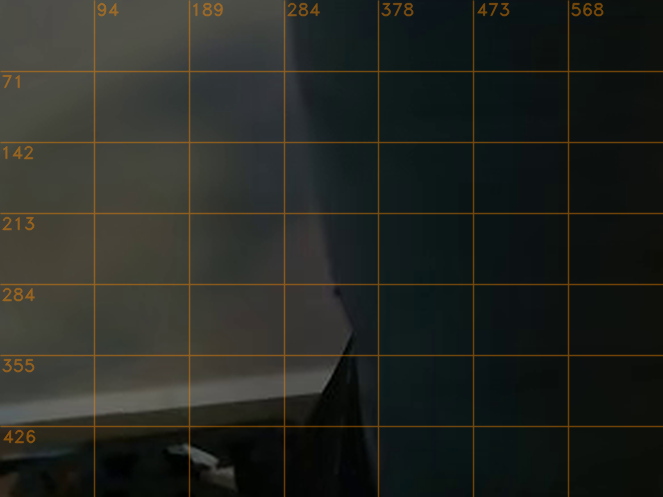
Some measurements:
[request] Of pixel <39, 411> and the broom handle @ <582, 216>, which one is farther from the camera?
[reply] Pixel <39, 411>.
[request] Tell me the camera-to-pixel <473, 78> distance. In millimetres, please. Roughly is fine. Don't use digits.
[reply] Forty-three millimetres.
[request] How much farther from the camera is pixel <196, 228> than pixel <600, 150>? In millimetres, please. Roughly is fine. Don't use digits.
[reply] Four hundred twenty-nine millimetres.
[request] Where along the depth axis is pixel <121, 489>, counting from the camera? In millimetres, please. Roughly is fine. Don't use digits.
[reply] Seven hundred ten millimetres.
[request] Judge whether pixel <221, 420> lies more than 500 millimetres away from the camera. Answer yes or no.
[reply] Yes.
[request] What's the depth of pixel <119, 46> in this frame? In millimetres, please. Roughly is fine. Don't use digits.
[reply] Three hundred fifty-four millimetres.
